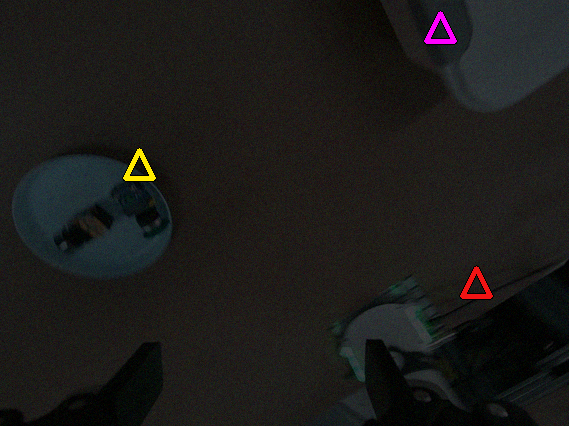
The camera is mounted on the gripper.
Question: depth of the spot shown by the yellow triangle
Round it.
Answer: roughly 44 cm

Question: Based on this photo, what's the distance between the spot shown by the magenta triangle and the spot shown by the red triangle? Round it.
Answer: roughly 59 cm

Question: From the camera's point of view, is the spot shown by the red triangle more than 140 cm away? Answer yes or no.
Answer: no

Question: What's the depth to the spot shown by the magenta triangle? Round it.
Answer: roughly 28 cm

